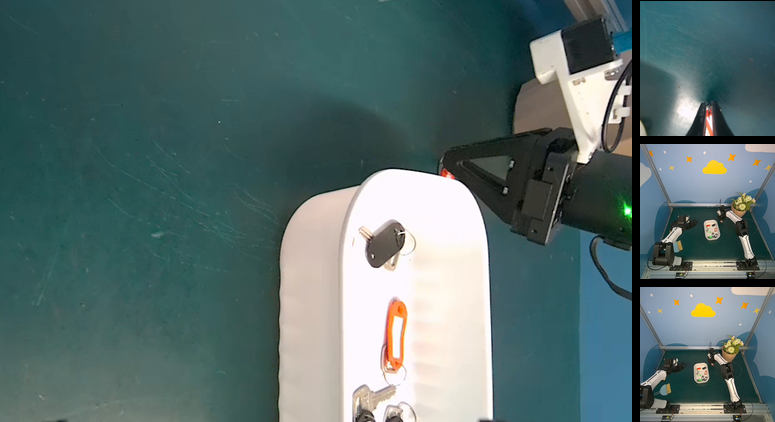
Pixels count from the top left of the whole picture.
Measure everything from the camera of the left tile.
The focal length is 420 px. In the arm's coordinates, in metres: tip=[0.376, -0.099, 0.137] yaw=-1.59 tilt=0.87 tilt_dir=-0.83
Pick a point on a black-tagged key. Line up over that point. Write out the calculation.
Black-tagged key: pixel (385, 243)
Spot straight below the gripper: (93, 319)
Offset right in the image ≈ 0.207 m
Offset up in the image ≈ 0.023 m
Image right, in the arm's axes = (cos(yaw), sin(yaw)) = (cos(-1.59), sin(-1.59)) = (-0.019, -1.000)
Image up, in the arm's axes = (-sin(yaw), cos(yaw)) = (1.000, -0.019)
Move = offset right * image right + offset up * image up = 0.207 * (-0.019, -1.000) + 0.023 * (1.000, -0.019) = (0.019, -0.207) m
Target = tip + move = (0.376, -0.099) + (0.019, -0.207) = (0.395, -0.306) m
Length of the move = sqrt(0.019^2 + (-0.207)^2) = 0.208 m
Already lined up (within 0.02 m)? 0.208 >= 0.02, so no
